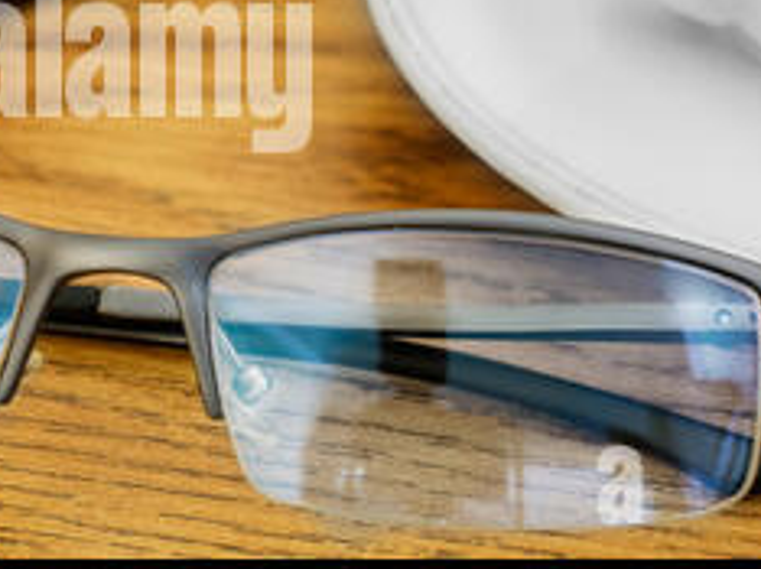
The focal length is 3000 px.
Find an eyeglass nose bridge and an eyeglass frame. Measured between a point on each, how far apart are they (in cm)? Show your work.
Eyeglass nose bridge: at (115, 258), depth ≈ 33.3 cm
Eyeglass frame: at (186, 268), depth ≈ 33.3 cm
Gap across the image ≈ 0.8 cm
Depth gap = 33.3 − 33.3 = 0.0 cm
Straight-line distance = √(gap across the image² + depth gap²) = √(0.8² + 0.0²) = 0.8 cm
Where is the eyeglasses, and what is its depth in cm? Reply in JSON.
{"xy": [258, 320], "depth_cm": 33.6}
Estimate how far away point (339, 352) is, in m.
0.33
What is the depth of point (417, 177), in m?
0.35
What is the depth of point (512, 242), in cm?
33.4
